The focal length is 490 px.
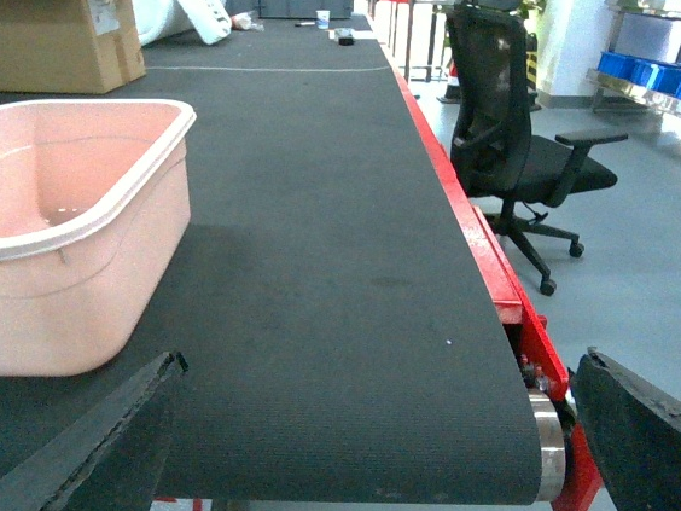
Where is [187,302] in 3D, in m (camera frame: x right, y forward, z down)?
(-0.151, 0.473, 0.046)

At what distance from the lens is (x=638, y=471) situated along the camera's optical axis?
82mm

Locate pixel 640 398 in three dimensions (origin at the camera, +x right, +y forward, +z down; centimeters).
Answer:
(5.0, 8.2, 2.4)

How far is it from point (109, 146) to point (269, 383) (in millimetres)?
357

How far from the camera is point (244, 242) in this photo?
22.88 inches

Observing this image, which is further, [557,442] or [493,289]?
[493,289]

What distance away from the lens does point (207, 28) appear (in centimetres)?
189.4

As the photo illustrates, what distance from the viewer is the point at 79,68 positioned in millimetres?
1167

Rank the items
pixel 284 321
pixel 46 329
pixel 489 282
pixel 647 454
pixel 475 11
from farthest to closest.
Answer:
pixel 475 11, pixel 489 282, pixel 284 321, pixel 46 329, pixel 647 454

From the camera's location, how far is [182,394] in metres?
0.379

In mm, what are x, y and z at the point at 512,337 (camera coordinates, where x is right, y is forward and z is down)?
(172, 487, 82)

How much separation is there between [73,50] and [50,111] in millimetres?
754

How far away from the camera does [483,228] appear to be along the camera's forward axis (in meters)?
0.625

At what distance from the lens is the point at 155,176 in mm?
433

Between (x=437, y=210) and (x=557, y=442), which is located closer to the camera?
(x=557, y=442)

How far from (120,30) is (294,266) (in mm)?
1080

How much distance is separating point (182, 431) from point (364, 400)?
0.139 meters

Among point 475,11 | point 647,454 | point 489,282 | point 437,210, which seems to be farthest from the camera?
point 475,11

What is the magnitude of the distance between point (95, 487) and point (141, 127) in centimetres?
54.4

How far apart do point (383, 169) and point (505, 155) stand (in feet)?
3.538

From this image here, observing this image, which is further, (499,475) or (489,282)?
(489,282)

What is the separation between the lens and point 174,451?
1.146 feet

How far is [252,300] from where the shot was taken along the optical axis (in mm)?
480
